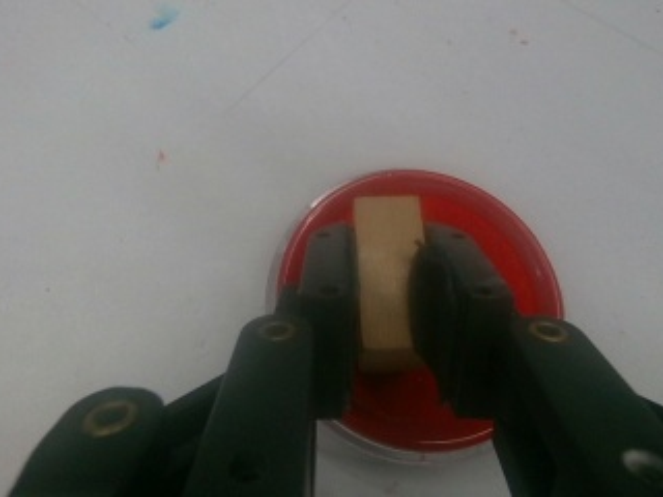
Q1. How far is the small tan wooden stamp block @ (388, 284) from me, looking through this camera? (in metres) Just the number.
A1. 0.091

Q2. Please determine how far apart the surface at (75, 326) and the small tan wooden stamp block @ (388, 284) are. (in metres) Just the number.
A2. 0.088

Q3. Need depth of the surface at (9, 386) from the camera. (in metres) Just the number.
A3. 0.117

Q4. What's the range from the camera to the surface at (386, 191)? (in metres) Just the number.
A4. 0.128

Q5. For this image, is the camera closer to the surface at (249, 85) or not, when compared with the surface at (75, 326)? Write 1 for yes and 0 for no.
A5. 0

